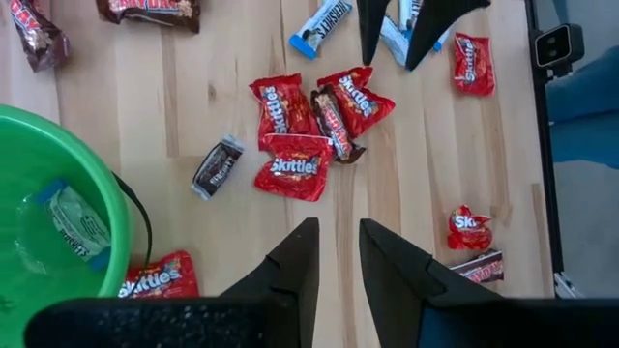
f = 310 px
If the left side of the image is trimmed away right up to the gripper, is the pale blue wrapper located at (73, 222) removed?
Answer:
yes
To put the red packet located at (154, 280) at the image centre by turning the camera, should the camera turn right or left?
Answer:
left
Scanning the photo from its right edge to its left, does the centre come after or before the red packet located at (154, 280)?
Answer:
before
